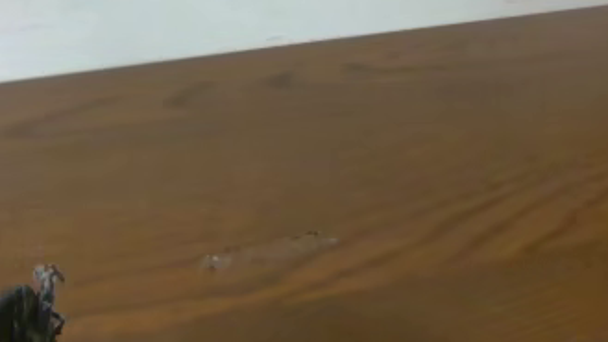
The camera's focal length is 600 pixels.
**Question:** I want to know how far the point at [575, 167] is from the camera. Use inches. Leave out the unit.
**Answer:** 16.3

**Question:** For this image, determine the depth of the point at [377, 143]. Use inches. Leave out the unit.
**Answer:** 17.9

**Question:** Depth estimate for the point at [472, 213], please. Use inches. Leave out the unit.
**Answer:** 14.9

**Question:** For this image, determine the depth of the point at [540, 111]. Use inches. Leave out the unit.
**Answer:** 18.8

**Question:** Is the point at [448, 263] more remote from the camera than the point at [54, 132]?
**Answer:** no

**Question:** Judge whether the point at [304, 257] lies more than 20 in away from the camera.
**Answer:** no

